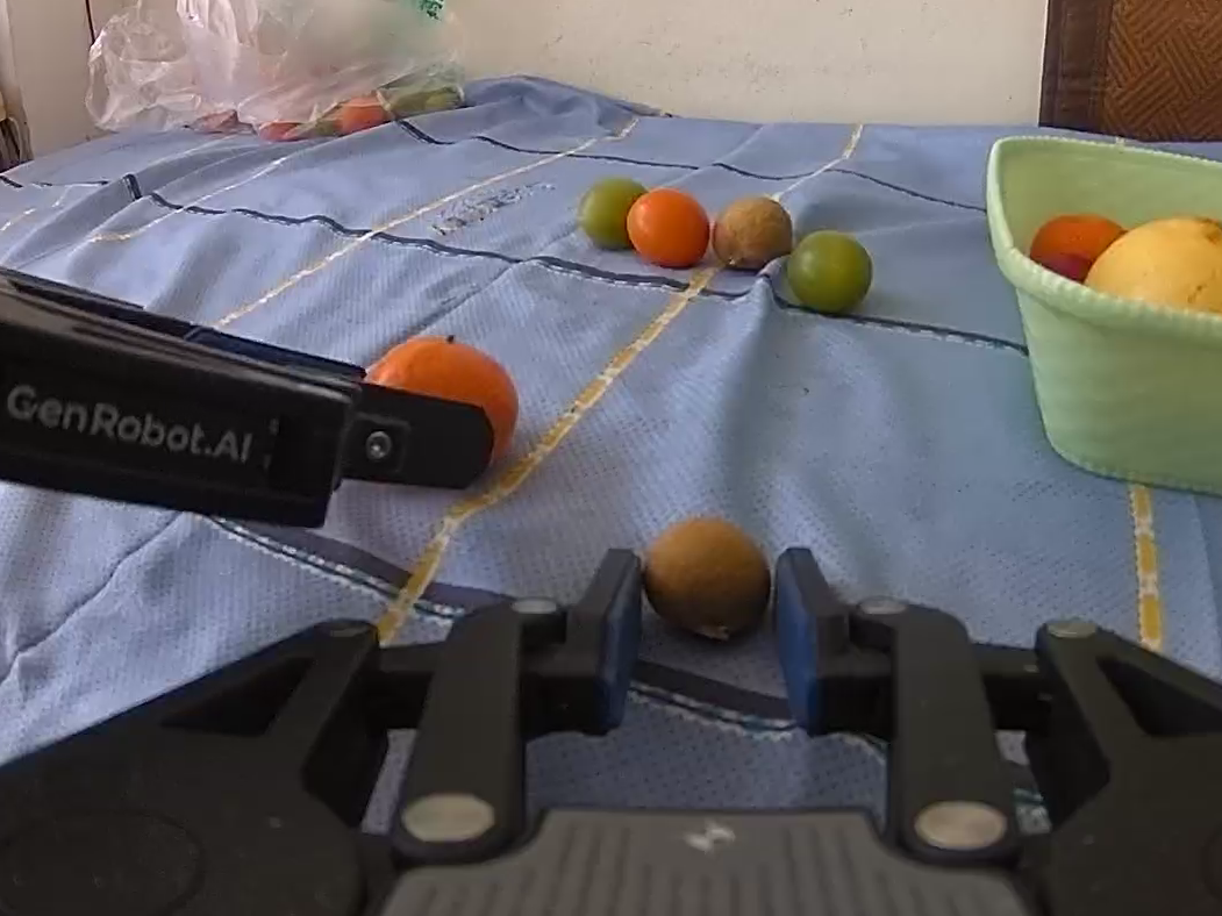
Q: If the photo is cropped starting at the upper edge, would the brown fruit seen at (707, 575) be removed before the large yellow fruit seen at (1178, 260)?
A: No
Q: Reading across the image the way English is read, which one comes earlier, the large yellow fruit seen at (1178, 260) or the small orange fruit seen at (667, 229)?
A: The small orange fruit
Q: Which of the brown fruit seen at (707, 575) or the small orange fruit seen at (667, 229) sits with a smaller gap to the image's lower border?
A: The brown fruit
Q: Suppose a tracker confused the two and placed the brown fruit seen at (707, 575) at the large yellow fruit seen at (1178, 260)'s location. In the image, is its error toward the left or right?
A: Right
